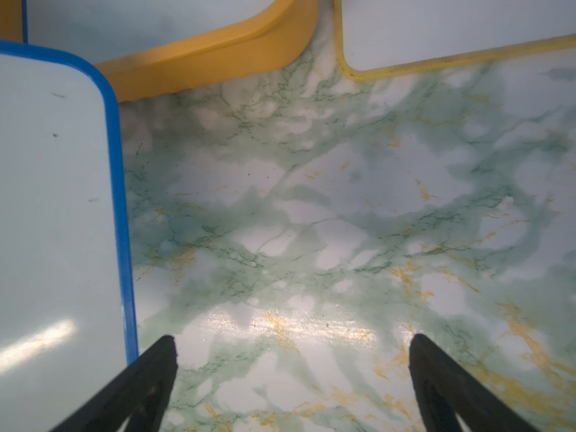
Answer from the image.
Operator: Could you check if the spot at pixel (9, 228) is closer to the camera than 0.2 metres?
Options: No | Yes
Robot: Yes
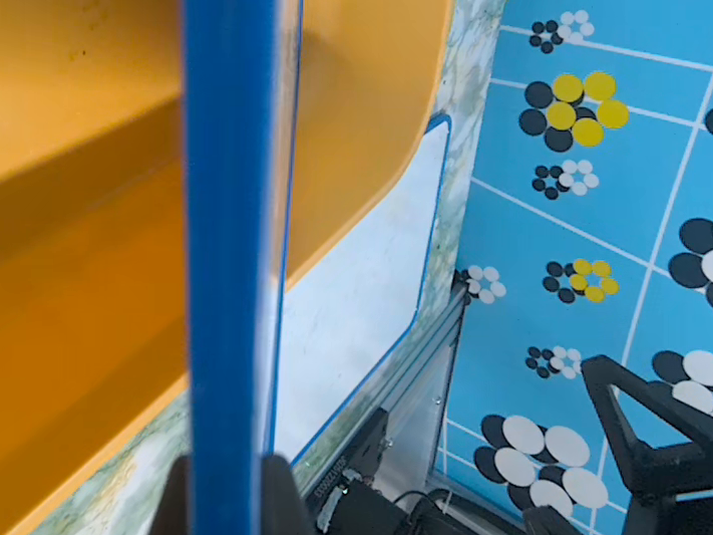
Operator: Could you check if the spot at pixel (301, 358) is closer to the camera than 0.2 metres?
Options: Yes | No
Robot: No
